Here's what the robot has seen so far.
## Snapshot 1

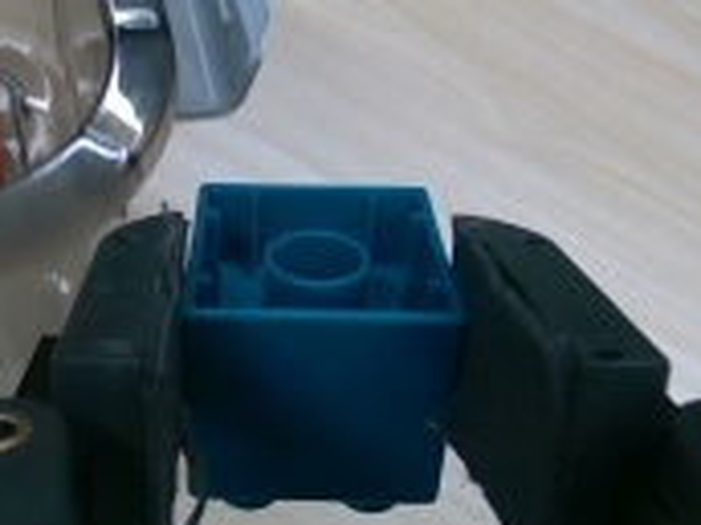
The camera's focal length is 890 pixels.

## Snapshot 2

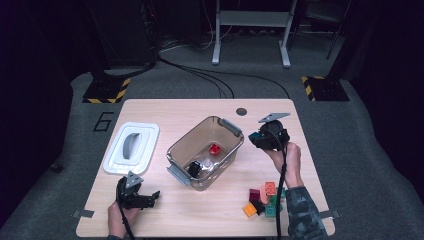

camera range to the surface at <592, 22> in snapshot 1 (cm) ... 32.9
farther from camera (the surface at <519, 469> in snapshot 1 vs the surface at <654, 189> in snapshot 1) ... surface at <654, 189> in snapshot 1
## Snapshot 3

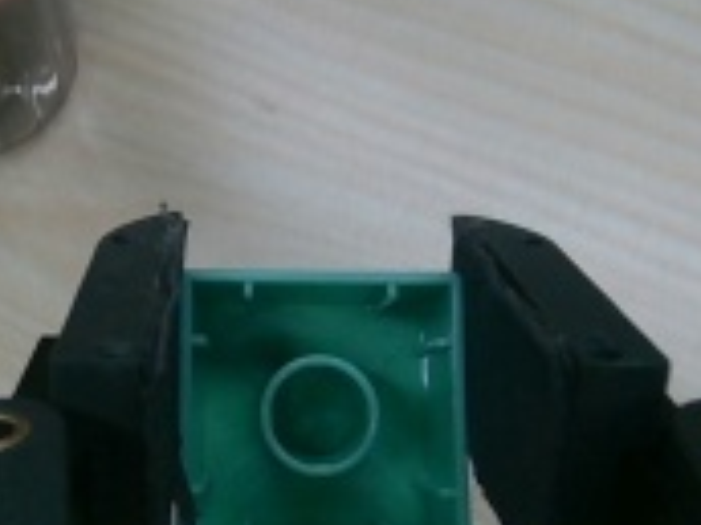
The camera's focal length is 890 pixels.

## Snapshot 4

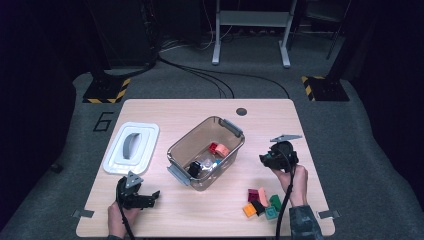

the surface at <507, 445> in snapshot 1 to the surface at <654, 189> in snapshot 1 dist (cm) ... 23.7
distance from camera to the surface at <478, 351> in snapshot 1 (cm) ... 8.9
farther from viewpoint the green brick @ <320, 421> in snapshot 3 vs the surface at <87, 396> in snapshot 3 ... green brick @ <320, 421> in snapshot 3
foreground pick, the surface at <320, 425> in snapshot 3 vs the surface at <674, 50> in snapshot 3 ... surface at <320, 425> in snapshot 3
